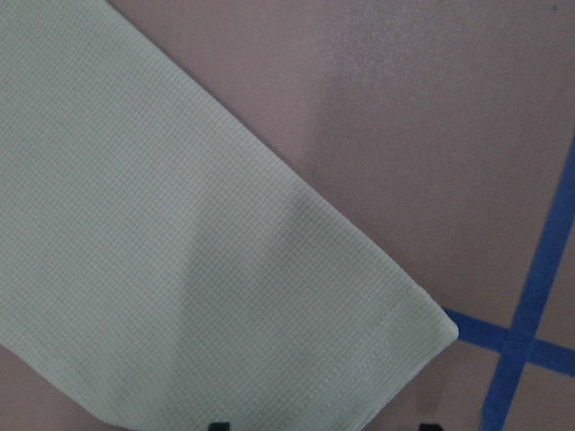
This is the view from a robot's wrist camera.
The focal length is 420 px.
<question>How far does the camera sit from the spot at pixel (64, 253)? Round it. Use a full sentence.</question>
<answer>In this image, the depth of the spot at pixel (64, 253) is roughly 17 cm.</answer>
<question>Could you work out the distance between the spot at pixel (64, 253) and the spot at pixel (168, 87)? Round it. Use a full sentence.</question>
<answer>The direct distance between the spot at pixel (64, 253) and the spot at pixel (168, 87) works out to 8 cm.</answer>
<question>Guess how far the spot at pixel (548, 402) is from the lens. Round it. Use a full sentence.</question>
<answer>Looking through the camera, the spot at pixel (548, 402) is about 16 cm away.</answer>
<question>If you stretched a string from the spot at pixel (548, 402) straight to the spot at pixel (287, 417), how long would it be? Round it. Use a full sentence.</question>
<answer>The straight-line distance between the spot at pixel (548, 402) and the spot at pixel (287, 417) is 10 cm.</answer>
